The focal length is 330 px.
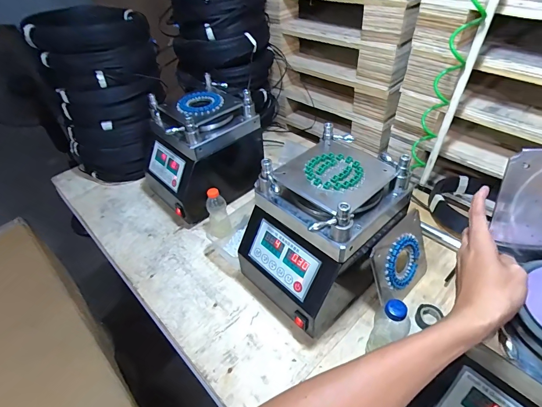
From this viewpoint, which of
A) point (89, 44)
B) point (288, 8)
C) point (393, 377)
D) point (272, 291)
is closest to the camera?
point (393, 377)

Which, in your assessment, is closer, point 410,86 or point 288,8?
point 410,86

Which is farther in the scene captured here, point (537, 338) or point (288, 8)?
point (288, 8)

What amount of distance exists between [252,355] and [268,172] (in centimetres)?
35.4

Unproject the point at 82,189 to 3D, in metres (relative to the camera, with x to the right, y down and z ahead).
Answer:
(-0.619, -0.045, 1.074)

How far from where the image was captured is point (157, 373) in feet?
4.18

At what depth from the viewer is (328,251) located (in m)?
0.54

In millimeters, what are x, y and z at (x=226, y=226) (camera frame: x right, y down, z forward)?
(-116, 59, 853)

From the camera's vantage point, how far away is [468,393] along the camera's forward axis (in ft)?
1.38

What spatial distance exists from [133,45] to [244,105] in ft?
1.29

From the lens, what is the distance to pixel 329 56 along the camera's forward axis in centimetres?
130.8

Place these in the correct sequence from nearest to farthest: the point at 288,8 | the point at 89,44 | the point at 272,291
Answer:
the point at 272,291, the point at 89,44, the point at 288,8

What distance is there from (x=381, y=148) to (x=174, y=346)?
2.922ft

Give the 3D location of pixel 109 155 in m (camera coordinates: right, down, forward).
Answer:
(-0.531, -0.159, 1.076)

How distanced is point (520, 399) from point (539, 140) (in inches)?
24.72

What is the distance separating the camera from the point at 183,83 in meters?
1.22

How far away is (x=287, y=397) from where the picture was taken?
29.4cm

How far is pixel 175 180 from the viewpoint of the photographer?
2.784ft

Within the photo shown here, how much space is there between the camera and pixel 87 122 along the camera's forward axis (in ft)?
3.28

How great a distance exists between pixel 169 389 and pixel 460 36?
152.8 centimetres

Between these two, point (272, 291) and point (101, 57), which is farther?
point (101, 57)

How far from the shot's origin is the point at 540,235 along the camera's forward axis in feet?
1.44

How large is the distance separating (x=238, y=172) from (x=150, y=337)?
2.331ft
